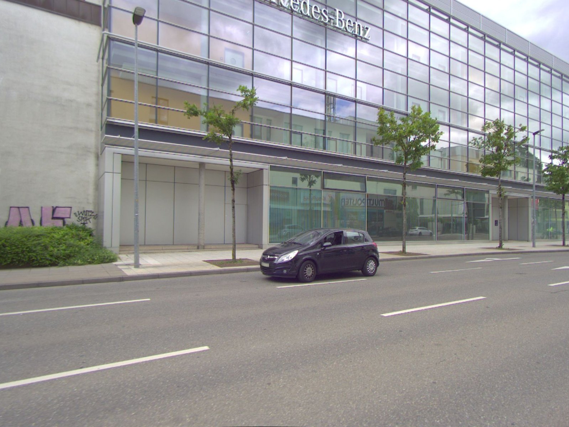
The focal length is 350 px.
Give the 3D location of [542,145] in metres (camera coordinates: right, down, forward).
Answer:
(24.69, -6.33, 35.23)

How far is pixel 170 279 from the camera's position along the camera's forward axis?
979 cm

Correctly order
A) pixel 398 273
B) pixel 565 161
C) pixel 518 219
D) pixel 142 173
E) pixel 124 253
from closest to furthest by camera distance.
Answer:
pixel 398 273
pixel 124 253
pixel 142 173
pixel 565 161
pixel 518 219

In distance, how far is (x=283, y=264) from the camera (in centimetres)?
948

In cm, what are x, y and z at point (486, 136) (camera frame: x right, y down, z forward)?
(1282, -473, 2313)

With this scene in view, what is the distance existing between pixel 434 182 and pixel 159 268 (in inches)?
874

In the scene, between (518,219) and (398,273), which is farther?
(518,219)

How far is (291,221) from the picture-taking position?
49704 millimetres

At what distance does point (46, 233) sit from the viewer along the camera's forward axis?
455 inches

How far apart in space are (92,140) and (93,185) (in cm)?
213

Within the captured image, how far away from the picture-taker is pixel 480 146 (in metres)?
24.0

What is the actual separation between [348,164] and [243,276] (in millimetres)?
11307

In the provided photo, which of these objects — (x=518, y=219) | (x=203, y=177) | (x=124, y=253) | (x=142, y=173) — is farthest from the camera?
(x=518, y=219)

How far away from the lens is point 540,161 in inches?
1138

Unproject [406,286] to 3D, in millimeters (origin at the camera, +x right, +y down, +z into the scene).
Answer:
(2921, 1696, 8612)

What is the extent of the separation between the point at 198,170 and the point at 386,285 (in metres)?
11.2

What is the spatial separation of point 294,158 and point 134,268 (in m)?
11.4

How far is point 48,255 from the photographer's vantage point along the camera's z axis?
36.7 ft

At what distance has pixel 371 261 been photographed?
11.1 m

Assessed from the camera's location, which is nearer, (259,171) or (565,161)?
(259,171)

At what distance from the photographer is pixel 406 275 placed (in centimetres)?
1046

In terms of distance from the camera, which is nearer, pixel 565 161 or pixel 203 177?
pixel 203 177

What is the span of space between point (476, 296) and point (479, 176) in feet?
85.0
